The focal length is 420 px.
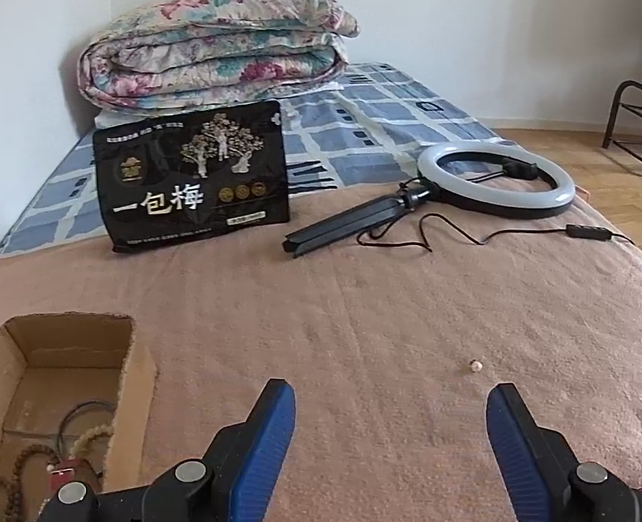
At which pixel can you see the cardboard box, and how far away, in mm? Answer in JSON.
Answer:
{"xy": [134, 399], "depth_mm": 286}

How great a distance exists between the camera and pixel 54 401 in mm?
316

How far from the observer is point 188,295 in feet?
1.422

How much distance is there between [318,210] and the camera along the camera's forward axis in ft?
1.796

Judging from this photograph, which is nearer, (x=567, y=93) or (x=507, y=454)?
(x=507, y=454)

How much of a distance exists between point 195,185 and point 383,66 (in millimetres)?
1181

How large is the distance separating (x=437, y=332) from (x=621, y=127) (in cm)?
219.7

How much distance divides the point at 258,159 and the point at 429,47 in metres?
1.359

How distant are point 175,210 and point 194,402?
248mm

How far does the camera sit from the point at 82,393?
0.324 metres

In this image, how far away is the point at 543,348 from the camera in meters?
0.342

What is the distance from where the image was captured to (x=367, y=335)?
376 millimetres

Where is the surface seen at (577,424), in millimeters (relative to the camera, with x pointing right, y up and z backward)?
(202, -131, -273)

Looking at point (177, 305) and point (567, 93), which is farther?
point (567, 93)

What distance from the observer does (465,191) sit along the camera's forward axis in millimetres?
539

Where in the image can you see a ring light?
(496,180)

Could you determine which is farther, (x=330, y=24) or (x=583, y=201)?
(x=330, y=24)

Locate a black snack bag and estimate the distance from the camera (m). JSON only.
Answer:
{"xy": [195, 187], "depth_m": 0.489}

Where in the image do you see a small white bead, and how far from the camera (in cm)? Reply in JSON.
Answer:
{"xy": [477, 365], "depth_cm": 33.0}

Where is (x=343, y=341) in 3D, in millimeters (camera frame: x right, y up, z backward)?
(20, -72, -371)

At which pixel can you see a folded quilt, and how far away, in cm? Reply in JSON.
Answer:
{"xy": [216, 44], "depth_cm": 96.3}

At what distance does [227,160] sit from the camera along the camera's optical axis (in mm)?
492
